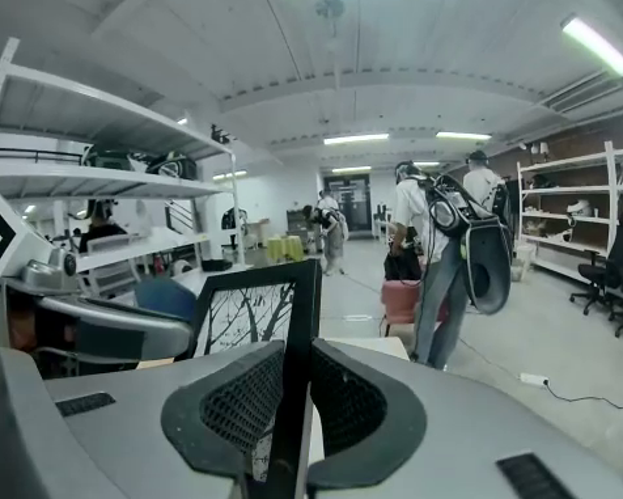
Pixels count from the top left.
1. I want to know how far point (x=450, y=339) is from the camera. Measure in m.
1.12
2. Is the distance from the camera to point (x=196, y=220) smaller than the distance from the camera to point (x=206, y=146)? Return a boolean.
False
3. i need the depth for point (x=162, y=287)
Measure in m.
1.01
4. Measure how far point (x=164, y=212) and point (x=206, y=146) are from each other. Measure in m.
2.94
